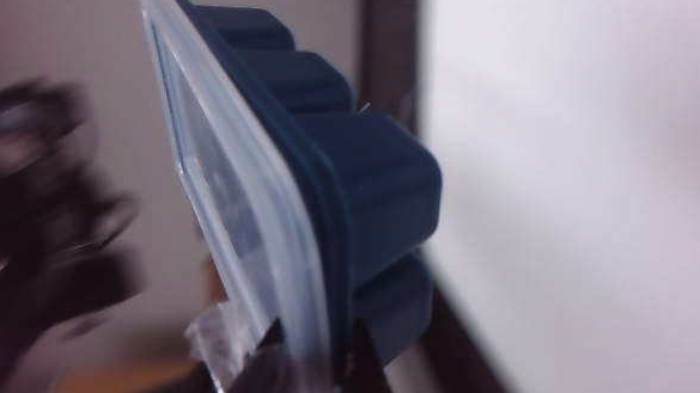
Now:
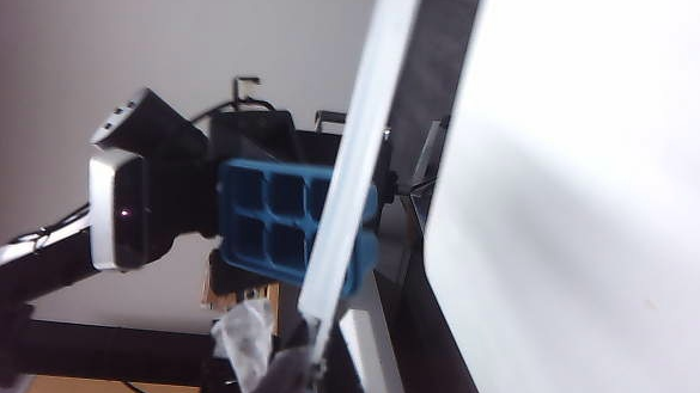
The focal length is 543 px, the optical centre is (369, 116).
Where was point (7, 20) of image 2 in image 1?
out of view
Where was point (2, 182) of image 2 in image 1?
out of view
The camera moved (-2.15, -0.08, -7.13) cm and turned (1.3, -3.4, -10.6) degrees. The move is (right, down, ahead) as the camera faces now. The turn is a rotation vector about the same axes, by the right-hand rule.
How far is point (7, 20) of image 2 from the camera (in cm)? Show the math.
In image 1: out of view, so can't triangulate
Depth by eye ~ 265.7 cm
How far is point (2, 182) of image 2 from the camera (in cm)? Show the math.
In image 1: out of view, so can't triangulate
Depth by eye ~ 284.9 cm
